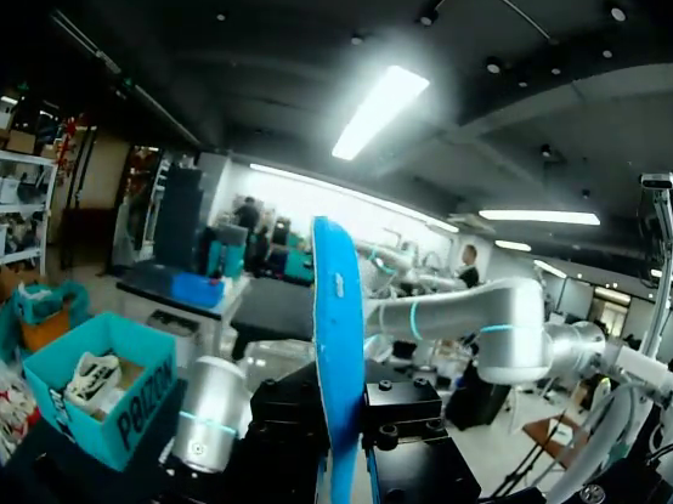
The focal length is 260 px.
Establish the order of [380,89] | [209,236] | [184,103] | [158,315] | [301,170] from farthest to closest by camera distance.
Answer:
1. [301,170]
2. [184,103]
3. [209,236]
4. [380,89]
5. [158,315]

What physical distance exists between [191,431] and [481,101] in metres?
2.961

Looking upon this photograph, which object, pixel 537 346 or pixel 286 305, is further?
pixel 286 305

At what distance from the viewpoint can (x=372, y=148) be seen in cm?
417.5

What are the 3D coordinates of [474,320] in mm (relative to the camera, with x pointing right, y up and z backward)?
(240, -116, -389)

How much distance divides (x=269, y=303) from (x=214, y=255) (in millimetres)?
571

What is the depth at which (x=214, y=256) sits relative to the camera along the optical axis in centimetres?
178.1

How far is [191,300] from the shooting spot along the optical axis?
1.323 m

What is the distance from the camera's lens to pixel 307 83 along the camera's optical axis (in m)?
2.707

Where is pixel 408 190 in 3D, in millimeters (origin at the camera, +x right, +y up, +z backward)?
(1518, 1332, -5195)

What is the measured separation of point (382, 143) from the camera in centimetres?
389.3

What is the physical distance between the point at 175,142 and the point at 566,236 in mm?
8364

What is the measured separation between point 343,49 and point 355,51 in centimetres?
11.9

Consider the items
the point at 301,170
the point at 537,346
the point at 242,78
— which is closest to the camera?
the point at 537,346

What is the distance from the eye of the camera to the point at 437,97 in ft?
7.397

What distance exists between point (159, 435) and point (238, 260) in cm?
161.7

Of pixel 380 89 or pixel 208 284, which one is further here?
pixel 380 89

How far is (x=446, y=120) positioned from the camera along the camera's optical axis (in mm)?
2433

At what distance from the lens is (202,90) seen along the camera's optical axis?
3.120m

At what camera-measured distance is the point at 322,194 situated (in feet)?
17.195

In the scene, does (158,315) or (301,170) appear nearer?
(158,315)

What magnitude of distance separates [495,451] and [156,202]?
16.934 ft

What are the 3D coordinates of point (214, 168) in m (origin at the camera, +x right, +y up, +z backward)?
(-2.535, 1.766, -4.704)
